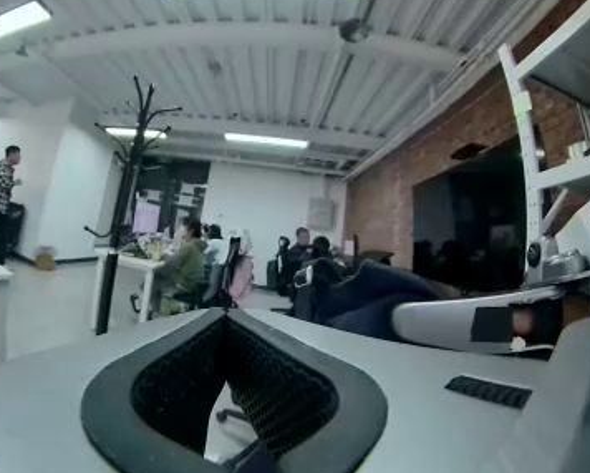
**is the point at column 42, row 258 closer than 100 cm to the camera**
No.

